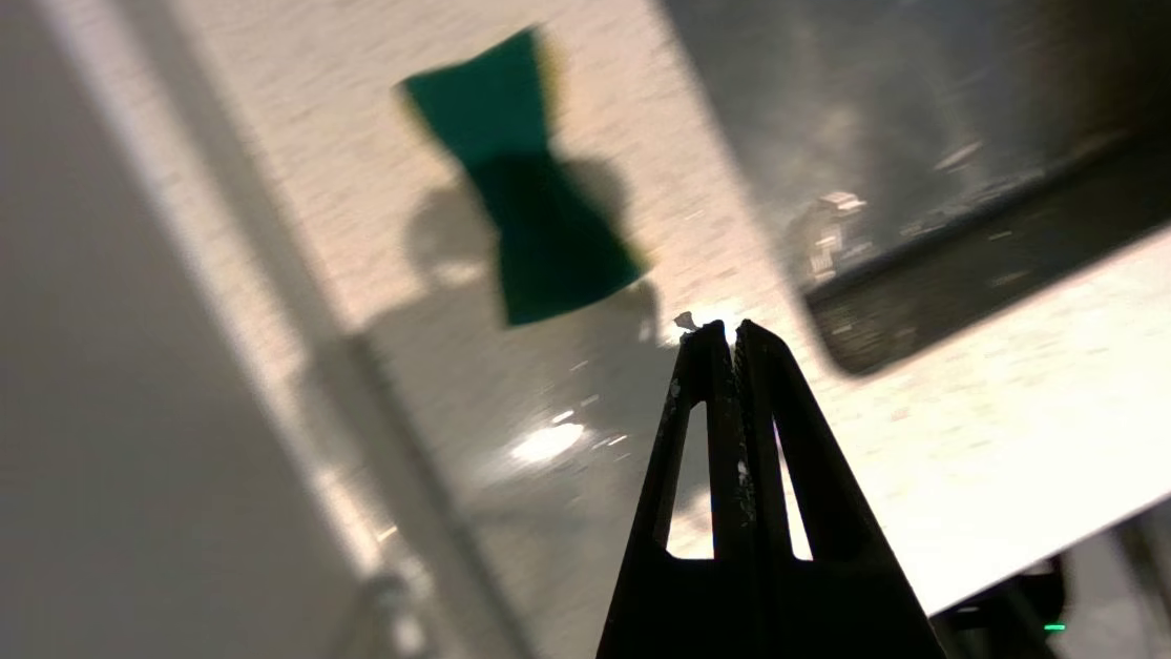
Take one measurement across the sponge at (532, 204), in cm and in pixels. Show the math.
Physical span: about 9.7 cm
Endpoints: (470, 60), (578, 308)
Span in pixels = sqrt((578 - 470)^2 + (308 - 60)^2) = 270 px
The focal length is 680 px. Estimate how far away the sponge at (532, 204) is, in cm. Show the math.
Distance from the camera = focal length * physical span / span in pixels = 680 * 9.7 / 270 = 24.4 cm
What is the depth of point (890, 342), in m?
0.293
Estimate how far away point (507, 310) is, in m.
0.256
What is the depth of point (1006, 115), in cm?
46.5
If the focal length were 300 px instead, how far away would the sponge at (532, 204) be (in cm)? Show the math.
Distance from the camera = focal length * physical span / span in pixels = 300 * 9.7 / 270 = 10.8 cm
